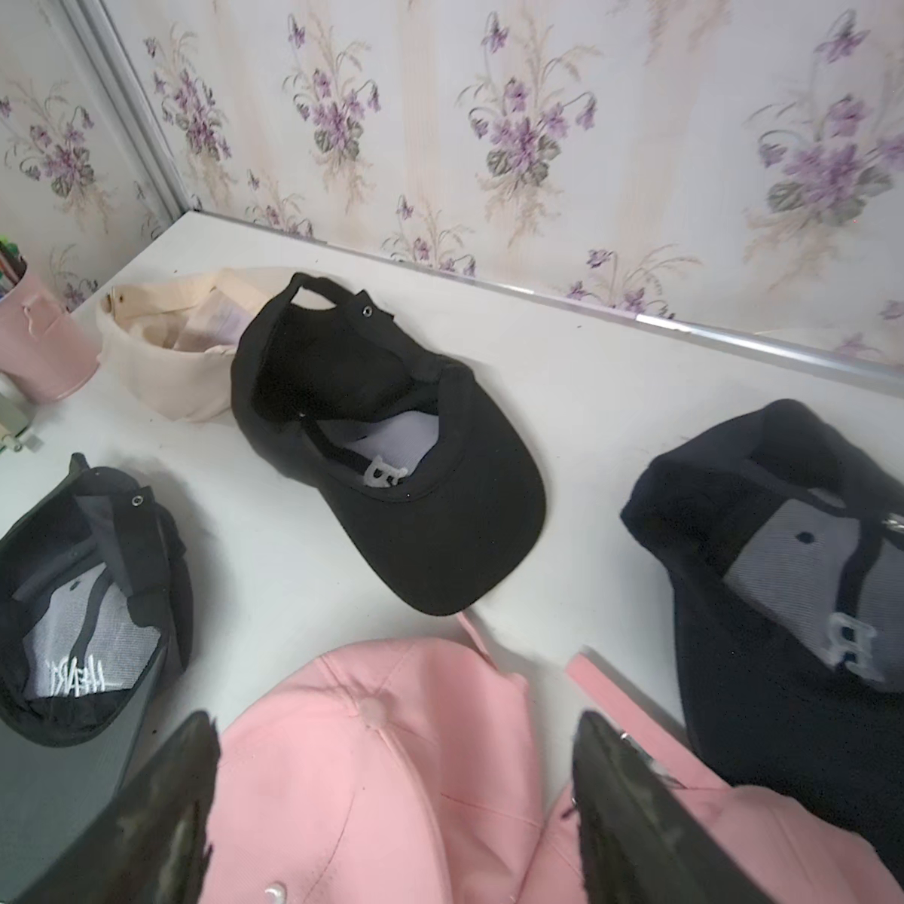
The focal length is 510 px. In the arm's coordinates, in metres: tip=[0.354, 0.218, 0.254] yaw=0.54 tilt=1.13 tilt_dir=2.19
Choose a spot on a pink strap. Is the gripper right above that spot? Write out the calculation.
Pink strap: pixel (673, 755)
Where the gripper would land: (452, 818)
Gap right in the image ≈ 0.122 m
Gap up in the image ≈ 0.028 m
Image right, in the arm's axes = (cos(yaw), sin(yaw)) = (cos(0.54), sin(0.54)) = (0.858, 0.514)
Image up, in the arm's axes = (-sin(yaw), cos(yaw)) = (-0.514, 0.858)
Move = gap right * image right + gap up * image up = 0.122 * (0.858, 0.514) + 0.028 * (-0.514, 0.858) = (0.090, 0.087) m
Target = tip + move = (0.354, 0.218) + (0.090, 0.087) = (0.444, 0.305) m
Length of the move = sqrt(0.090^2 + 0.087^2) = 0.125 m
Lined up (within 0.02 m)? 0.125 >= 0.02, so no
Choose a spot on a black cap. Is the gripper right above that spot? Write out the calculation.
Black cap: pixel (361, 412)
Where the gripper would land: (452, 818)
Gap right in the image ≈ -0.060 m
Gap up in the image ≈ 0.276 m
Image right, in the arm's axes = (cos(yaw), sin(yaw)) = (cos(0.54), sin(0.54)) = (0.858, 0.514)
Image up, in the arm's axes = (-sin(yaw), cos(yaw)) = (-0.514, 0.858)
Move = gap right * image right + gap up * image up = -0.060 * (0.858, 0.514) + 0.276 * (-0.514, 0.858) = (-0.193, 0.206) m
Target = tip + move = (0.354, 0.218) + (-0.193, 0.206) = (0.161, 0.424) m
Length of the move = sqrt((-0.193)^2 + 0.206^2) = 0.282 m
Lined up (within 0.02 m)? 0.282 >= 0.02, so no
